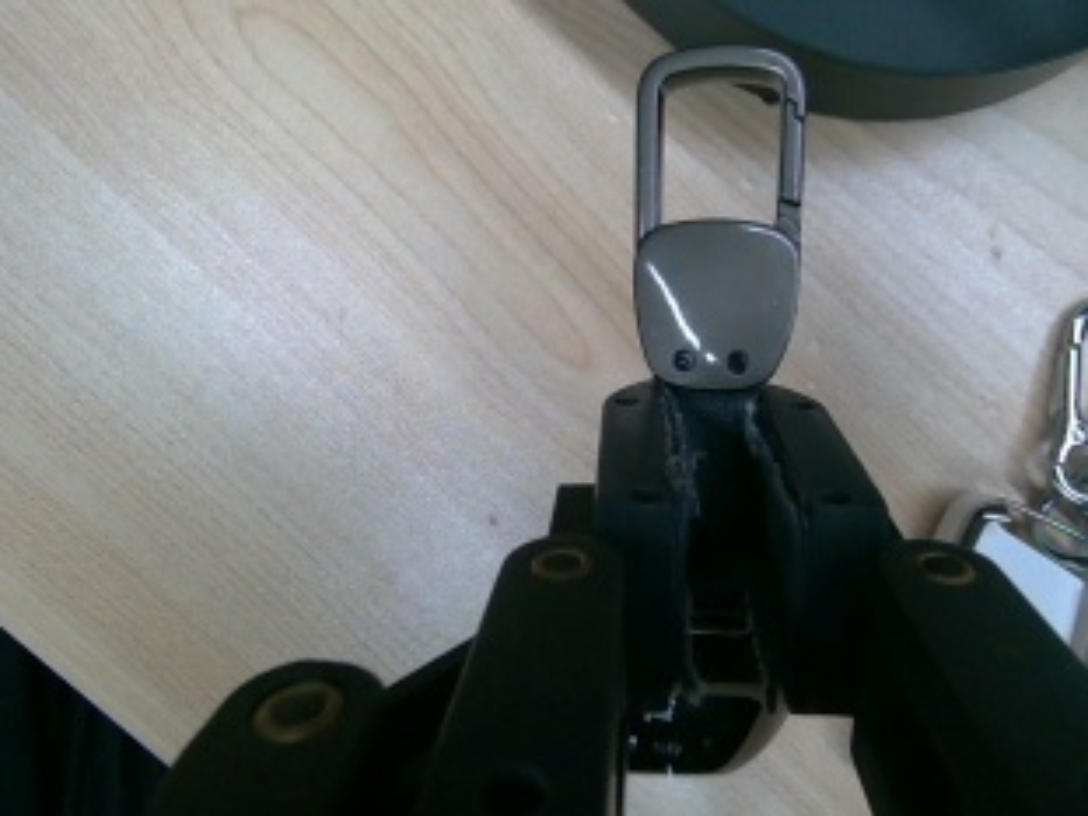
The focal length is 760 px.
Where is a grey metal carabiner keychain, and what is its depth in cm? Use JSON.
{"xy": [715, 278], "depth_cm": 9.8}
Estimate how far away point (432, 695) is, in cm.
6.8
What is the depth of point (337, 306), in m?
0.165
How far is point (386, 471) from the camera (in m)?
0.168
